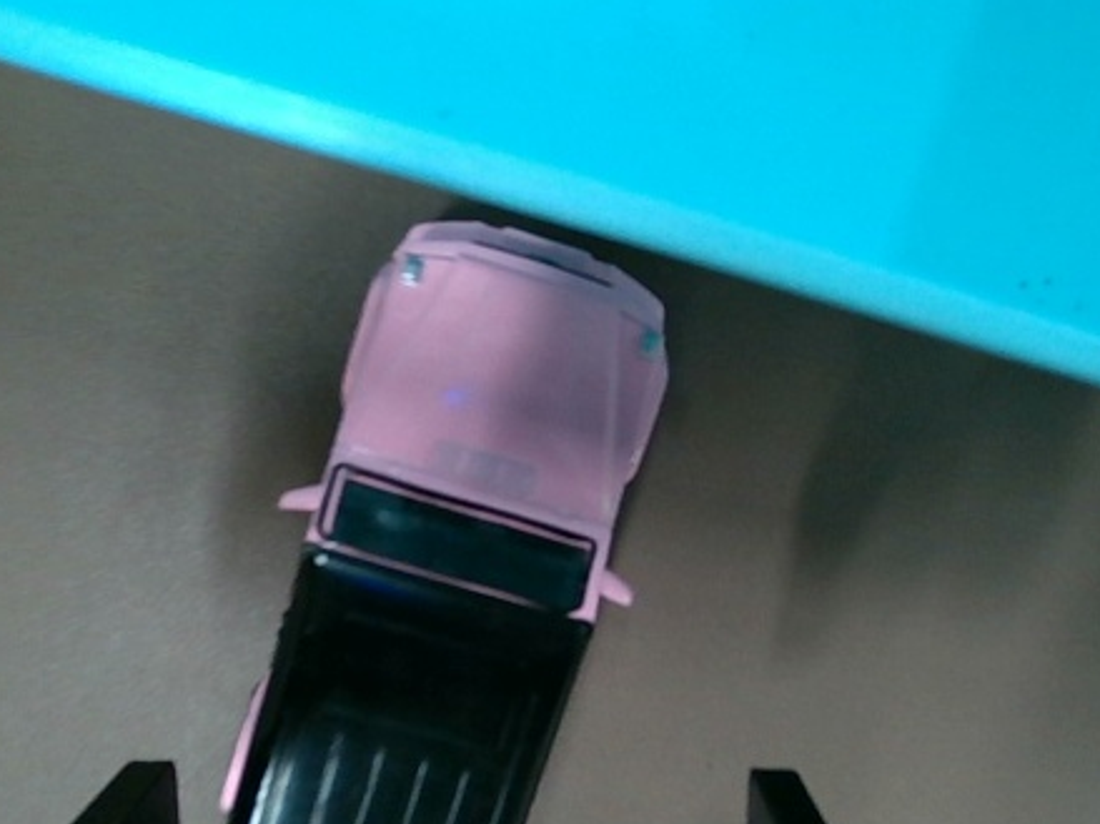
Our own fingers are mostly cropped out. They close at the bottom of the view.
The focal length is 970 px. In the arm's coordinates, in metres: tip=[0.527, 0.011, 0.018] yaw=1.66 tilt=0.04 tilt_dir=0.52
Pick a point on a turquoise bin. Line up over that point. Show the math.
Turquoise bin: at (998, 154)
Going straight down, the gripper lands at: (471, 787)
Error right in the picture ~ 0.092 m
Error up in the picture ~ 0.105 m
Picture right, in the arm's axes = (cos(yaw), sin(yaw)) = (cos(1.66), sin(1.66)) = (-0.089, 0.996)
Picture up, in the arm's axes = (-sin(yaw), cos(yaw)) = (-0.996, -0.089)
Move = error right * picture right + error up * picture up = 0.092 * (-0.089, 0.996) + 0.105 * (-0.996, -0.089) = (-0.113, 0.082) m
Goal = tip + move = (0.527, 0.011) + (-0.113, 0.082) = (0.414, 0.093) m
Distance to move = sqrt((-0.113)**2 + 0.082**2) = 0.140 m
Lined up to begin with (within 0.02 m)? 0.140 >= 0.02, so no
